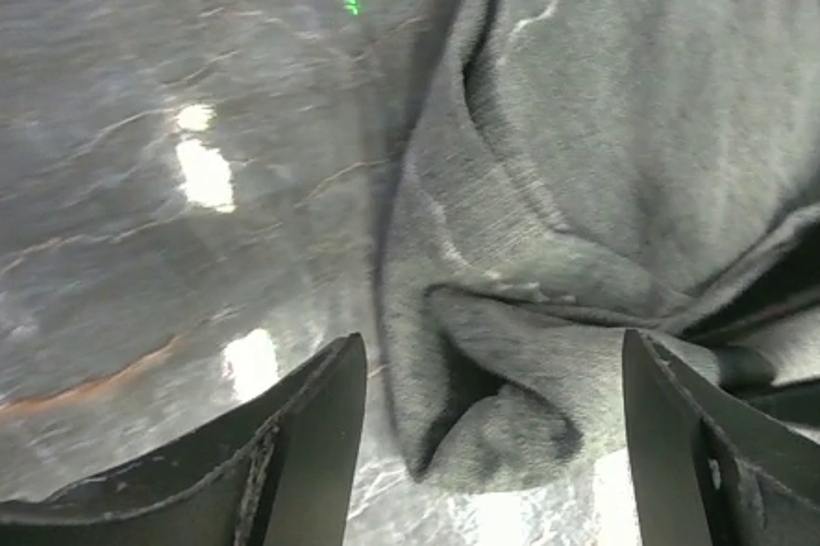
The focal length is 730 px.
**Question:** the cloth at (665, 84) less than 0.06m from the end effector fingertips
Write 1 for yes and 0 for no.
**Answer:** 0

